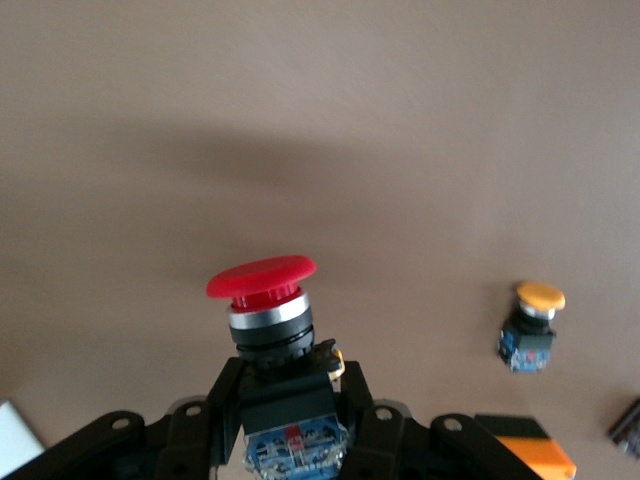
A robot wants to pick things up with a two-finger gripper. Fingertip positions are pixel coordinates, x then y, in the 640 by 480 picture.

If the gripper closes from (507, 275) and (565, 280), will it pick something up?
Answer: No

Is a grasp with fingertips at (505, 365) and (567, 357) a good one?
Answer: No

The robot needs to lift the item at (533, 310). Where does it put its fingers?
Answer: [[496, 323], [553, 323]]

